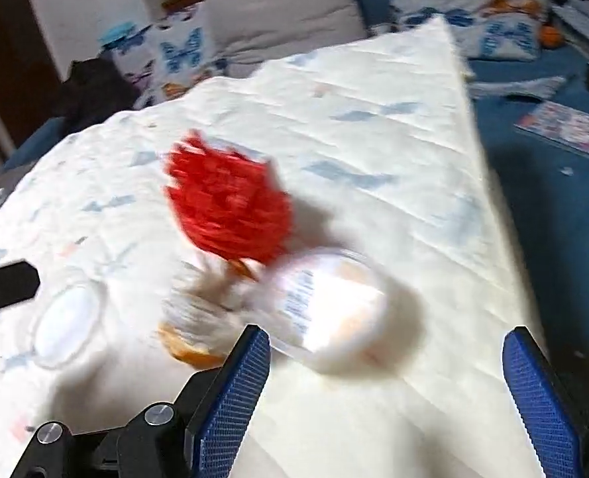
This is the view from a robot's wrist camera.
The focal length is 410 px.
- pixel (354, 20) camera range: 139 cm
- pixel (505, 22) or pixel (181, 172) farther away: pixel (505, 22)
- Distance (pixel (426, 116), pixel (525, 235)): 36 cm
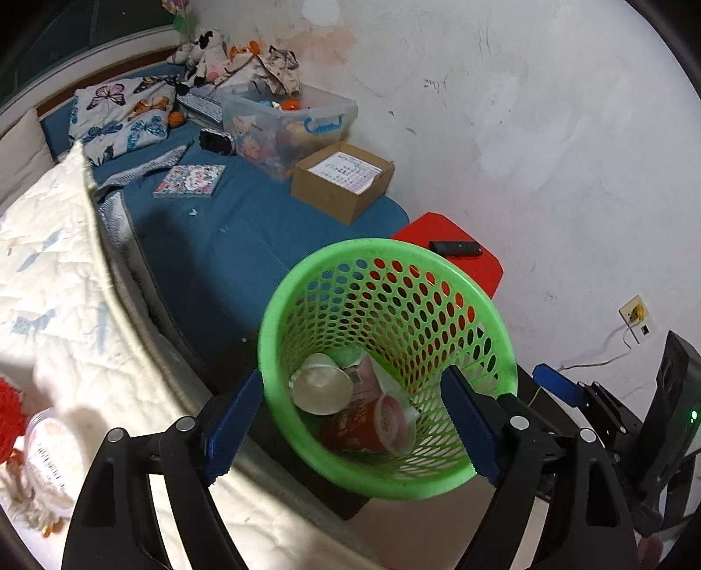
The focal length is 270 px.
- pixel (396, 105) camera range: 65 cm
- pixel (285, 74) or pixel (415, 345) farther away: pixel (285, 74)
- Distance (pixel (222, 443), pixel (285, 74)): 109 cm
